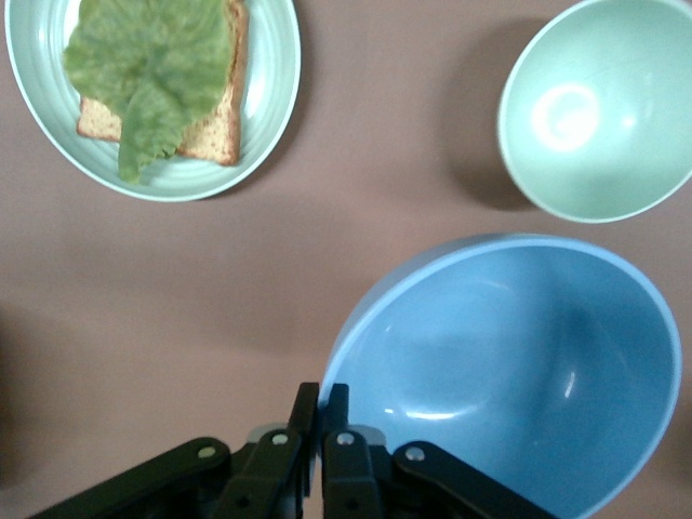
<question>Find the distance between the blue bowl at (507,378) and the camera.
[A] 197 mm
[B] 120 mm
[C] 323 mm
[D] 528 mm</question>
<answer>A</answer>
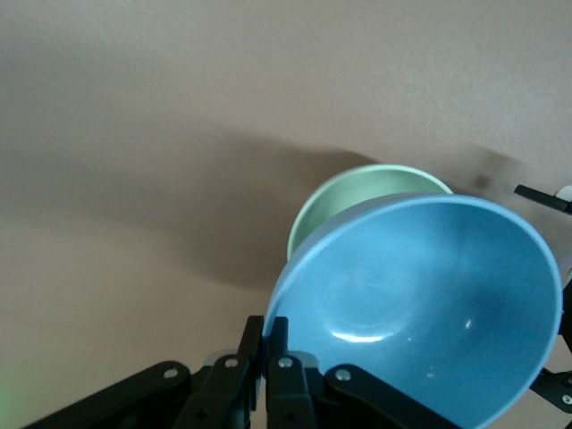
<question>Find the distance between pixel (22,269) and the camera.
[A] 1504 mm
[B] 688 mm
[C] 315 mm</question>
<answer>C</answer>
